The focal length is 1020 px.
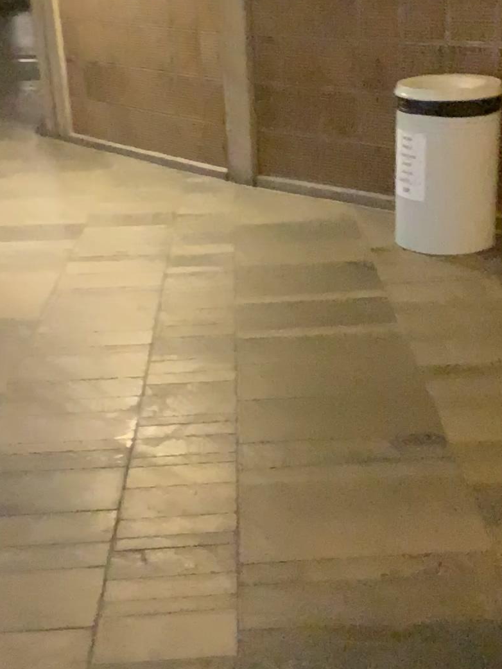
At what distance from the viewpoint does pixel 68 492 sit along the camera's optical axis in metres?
2.73

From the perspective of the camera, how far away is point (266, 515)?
257 cm

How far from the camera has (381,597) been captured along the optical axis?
7.40 ft

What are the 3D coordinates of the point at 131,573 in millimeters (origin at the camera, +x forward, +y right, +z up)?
(2382, -275, -550)

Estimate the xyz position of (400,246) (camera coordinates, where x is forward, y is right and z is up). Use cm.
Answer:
(451, 67, 39)

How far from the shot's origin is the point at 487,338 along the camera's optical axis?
356 centimetres

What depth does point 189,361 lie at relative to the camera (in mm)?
3478

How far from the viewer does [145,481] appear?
2.76 meters

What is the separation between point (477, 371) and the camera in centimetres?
331

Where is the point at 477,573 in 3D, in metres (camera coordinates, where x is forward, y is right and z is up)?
(2.32, 0.51, -0.54)

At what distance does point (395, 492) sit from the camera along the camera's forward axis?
266 centimetres

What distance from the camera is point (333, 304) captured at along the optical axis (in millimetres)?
3926
